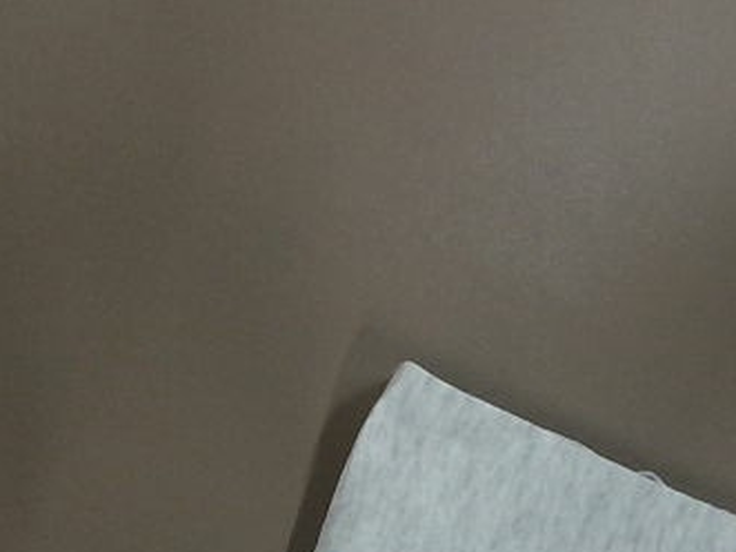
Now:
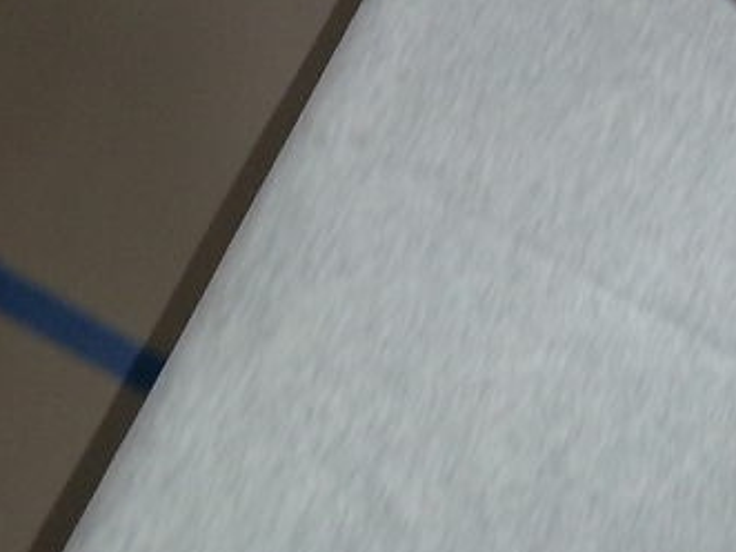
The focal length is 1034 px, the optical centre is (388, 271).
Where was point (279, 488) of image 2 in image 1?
out of view
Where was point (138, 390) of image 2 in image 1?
out of view
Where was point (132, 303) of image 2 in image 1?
out of view
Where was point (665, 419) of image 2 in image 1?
out of view
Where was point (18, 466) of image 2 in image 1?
out of view
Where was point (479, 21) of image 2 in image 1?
out of view
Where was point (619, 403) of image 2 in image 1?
out of view
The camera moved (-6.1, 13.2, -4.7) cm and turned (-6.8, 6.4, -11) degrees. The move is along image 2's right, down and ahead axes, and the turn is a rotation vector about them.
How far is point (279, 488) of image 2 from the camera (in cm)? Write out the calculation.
Same point in image 1: out of view, so can't triangulate
Depth by eye ≈ 25.5 cm
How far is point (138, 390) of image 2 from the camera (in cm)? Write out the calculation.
Same point in image 1: out of view, so can't triangulate
Depth by eye ≈ 24.0 cm
